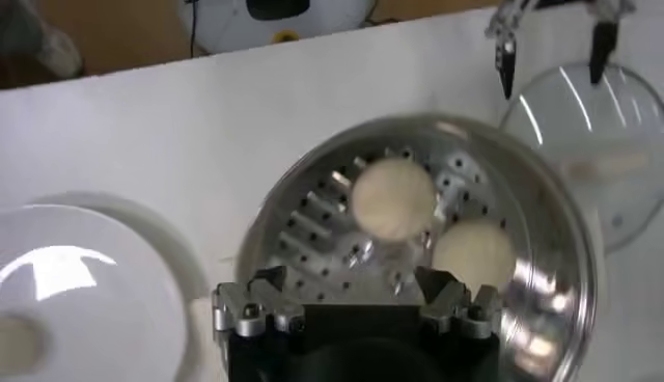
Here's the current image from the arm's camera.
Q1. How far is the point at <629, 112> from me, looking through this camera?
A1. 49.8 cm.

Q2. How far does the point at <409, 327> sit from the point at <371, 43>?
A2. 40.7 cm.

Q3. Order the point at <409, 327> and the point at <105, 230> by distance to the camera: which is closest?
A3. The point at <409, 327>.

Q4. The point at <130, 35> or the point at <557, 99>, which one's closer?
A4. The point at <557, 99>.

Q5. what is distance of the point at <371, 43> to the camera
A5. 46.0 cm.

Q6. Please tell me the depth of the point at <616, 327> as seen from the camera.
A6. 53.2 cm.

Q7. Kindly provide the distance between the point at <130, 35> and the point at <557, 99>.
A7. 125.2 cm.

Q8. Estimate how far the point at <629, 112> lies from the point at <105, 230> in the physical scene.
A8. 74.7 cm.

